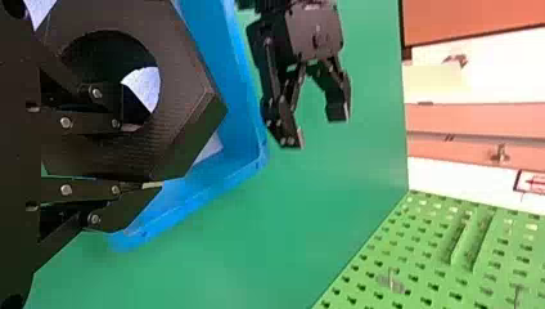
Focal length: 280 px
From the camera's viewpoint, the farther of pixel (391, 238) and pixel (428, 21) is pixel (428, 21).
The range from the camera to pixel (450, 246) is 32.0 inches.
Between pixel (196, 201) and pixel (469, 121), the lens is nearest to pixel (196, 201).
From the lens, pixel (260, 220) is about 22.5 inches away.
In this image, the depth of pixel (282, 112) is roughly 9.5 inches.
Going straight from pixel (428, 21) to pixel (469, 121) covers 39.9 inches.
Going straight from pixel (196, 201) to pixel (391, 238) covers 29.6 inches.
